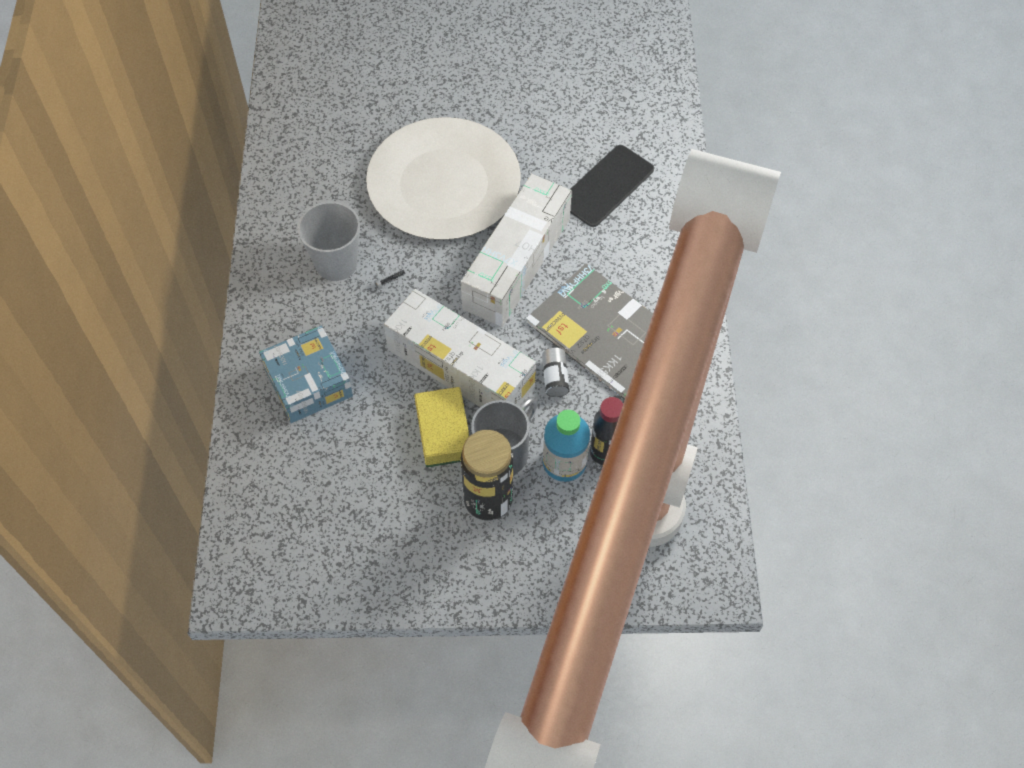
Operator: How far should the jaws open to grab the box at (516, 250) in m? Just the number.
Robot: 0.08
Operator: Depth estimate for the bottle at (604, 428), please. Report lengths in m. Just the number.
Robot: 1.60
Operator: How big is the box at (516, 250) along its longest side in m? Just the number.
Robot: 0.23
